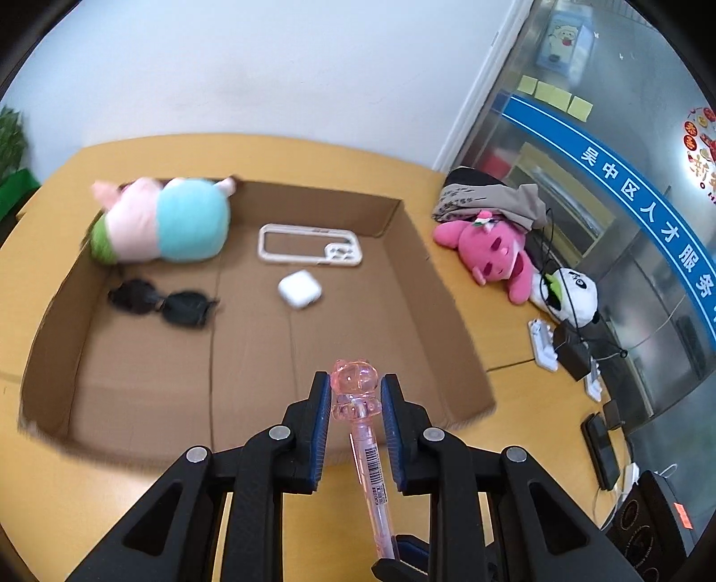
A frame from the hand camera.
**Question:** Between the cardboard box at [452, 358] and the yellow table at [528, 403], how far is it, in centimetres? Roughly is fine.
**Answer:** Approximately 19 cm.

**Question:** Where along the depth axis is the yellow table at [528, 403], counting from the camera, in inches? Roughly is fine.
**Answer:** Approximately 14 in.

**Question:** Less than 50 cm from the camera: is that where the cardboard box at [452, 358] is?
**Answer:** Yes.

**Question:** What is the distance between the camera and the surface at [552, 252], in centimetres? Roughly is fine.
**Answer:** Approximately 64 cm.

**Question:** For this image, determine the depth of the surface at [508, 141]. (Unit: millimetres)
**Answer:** Approximately 730 mm.

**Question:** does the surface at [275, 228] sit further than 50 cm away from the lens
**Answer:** No.

